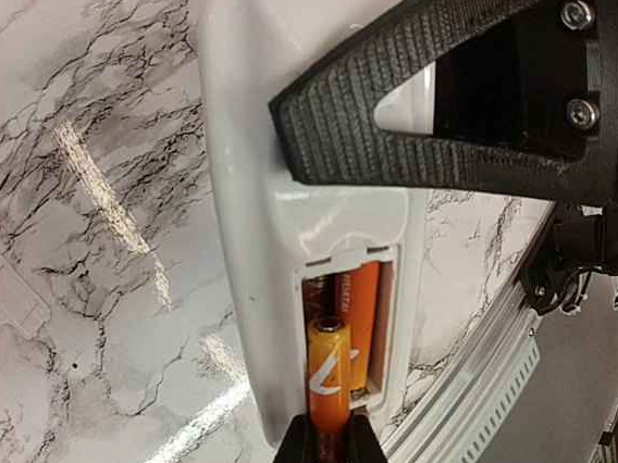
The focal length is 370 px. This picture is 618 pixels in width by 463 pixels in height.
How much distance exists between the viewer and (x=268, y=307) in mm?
77

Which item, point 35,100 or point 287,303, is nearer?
point 287,303

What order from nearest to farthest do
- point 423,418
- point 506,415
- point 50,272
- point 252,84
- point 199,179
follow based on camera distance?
1. point 252,84
2. point 50,272
3. point 199,179
4. point 423,418
5. point 506,415

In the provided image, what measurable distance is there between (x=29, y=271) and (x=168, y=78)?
0.469 feet

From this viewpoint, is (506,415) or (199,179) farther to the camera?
(506,415)

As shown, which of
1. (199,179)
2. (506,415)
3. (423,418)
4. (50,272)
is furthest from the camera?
(506,415)

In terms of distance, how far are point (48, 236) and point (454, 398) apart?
1.100 feet

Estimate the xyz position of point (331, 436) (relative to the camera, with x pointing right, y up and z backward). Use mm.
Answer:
(5, -53, -84)

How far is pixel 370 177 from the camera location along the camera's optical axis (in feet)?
0.197

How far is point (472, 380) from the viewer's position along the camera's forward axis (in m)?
0.302

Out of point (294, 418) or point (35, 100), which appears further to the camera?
point (35, 100)

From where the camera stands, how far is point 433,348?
0.283 metres

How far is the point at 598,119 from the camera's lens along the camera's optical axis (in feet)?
0.191

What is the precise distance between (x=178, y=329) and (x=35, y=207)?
0.365 ft

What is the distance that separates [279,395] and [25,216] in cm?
17.9

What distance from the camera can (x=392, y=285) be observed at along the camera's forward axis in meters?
0.083

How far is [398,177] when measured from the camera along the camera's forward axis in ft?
0.200

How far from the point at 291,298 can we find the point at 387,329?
0.098ft

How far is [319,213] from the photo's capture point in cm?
6.9

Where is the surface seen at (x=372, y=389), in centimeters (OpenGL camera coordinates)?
(1.8, -4.6, -9.9)

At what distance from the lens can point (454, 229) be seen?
305 mm

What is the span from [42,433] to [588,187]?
0.269m

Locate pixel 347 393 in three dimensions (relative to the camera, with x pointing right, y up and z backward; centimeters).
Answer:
(0.9, -4.0, -8.4)
